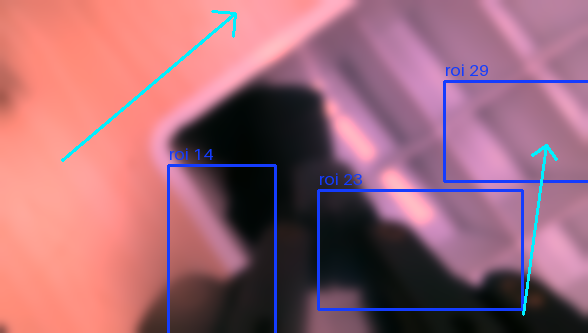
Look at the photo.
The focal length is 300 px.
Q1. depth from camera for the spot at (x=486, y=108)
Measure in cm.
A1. About 21.3 cm.

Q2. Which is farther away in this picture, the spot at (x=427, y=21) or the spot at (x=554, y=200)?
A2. The spot at (x=427, y=21).

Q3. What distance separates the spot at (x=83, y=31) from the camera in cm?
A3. About 22.3 cm.

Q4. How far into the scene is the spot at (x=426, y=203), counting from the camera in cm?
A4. About 21.4 cm.

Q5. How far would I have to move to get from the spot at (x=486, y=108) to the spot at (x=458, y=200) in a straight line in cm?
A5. About 7.1 cm.

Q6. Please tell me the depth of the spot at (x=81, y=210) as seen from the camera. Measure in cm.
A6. About 22.3 cm.

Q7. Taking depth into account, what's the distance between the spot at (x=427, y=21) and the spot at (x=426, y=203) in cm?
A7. About 12.6 cm.

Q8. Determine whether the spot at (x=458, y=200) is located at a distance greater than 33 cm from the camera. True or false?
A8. False.

